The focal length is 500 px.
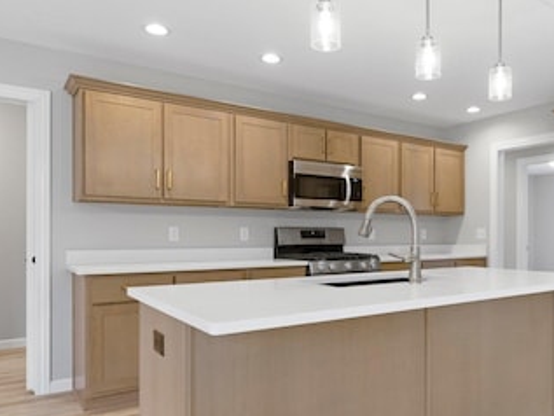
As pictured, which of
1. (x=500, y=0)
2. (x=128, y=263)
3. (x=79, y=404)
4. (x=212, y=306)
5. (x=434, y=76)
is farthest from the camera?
(x=128, y=263)

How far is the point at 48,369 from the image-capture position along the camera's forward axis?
366 cm

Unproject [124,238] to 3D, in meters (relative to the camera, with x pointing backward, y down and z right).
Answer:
(-4.00, 0.25, -1.11)

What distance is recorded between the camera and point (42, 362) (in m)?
3.66

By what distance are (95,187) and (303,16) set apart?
5.85 ft

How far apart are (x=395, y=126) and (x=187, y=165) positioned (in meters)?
2.52

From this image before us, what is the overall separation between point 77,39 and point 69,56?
0.29 metres

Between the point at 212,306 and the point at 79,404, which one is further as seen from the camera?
the point at 79,404

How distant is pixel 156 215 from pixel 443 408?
277cm

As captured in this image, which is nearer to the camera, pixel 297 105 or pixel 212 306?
pixel 212 306

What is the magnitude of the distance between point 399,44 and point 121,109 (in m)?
1.96

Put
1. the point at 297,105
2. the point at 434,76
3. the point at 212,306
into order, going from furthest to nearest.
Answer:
the point at 297,105 > the point at 434,76 > the point at 212,306

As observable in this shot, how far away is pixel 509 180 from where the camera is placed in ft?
17.0

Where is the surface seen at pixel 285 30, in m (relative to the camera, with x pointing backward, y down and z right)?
(-3.33, -1.13, 0.08)

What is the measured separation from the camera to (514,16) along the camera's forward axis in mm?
2850

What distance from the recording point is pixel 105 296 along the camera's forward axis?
3.33m

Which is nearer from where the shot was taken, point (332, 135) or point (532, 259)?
point (332, 135)

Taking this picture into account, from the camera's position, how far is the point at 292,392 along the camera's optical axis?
5.45ft

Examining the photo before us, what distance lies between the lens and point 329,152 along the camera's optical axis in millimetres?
4559

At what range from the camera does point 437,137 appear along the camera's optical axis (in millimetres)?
5717

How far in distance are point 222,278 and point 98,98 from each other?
1.46 m

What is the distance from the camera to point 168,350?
1658mm

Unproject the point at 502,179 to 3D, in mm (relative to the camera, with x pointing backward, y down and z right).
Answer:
(-5023, -307, 2399)
